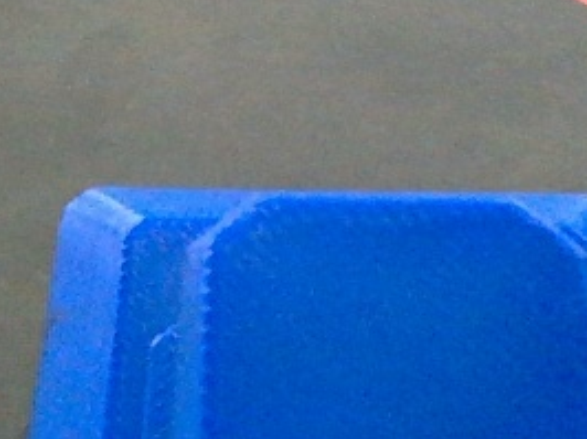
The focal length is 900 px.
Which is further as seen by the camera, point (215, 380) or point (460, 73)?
point (460, 73)

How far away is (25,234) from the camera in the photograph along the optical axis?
48.7 centimetres

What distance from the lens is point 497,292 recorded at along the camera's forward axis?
0.067 m

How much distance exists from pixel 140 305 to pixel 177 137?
0.544 meters

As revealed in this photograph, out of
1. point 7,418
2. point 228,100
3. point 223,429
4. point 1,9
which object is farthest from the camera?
point 1,9

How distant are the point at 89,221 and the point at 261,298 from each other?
0.051 feet

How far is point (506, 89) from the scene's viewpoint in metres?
0.726

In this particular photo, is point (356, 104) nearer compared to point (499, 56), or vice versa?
point (356, 104)

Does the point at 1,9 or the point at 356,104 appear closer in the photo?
the point at 356,104

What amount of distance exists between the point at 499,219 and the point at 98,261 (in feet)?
0.102

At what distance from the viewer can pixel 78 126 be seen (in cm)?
60.2

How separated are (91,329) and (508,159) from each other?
578 mm

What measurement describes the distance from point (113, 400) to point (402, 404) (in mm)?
21

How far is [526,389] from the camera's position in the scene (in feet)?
0.211

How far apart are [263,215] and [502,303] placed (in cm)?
1.9

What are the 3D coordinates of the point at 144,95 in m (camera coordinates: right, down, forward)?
(-0.111, -0.092, 0.655)

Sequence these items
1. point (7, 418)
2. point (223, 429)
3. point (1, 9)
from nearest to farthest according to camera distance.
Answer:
point (223, 429) < point (7, 418) < point (1, 9)

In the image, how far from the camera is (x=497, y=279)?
0.068m

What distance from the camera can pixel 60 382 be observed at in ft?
0.214

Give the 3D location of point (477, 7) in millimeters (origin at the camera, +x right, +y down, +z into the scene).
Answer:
(181, -211, 894)

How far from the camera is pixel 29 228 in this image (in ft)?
1.614

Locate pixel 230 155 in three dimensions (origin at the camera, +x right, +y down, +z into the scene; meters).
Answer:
(-0.042, -0.042, 0.586)

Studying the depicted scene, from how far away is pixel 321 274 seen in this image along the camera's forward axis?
6.6 cm
